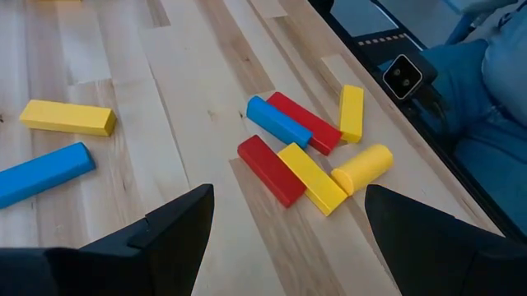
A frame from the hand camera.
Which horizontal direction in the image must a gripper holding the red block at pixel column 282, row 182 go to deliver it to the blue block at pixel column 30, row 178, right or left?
left
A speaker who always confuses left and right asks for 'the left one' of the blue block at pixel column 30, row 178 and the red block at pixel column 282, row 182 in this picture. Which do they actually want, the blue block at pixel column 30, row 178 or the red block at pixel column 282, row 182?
the red block
